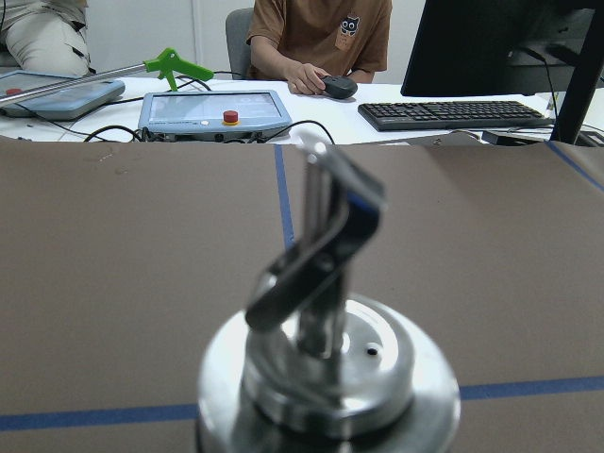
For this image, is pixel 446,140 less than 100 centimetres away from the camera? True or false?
True
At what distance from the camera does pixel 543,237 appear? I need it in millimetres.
442 millimetres
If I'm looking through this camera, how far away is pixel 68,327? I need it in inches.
12.1 inches
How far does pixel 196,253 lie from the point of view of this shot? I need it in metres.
0.386 metres
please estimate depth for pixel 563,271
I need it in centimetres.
39.7 centimetres
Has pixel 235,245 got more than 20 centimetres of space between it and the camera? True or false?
True
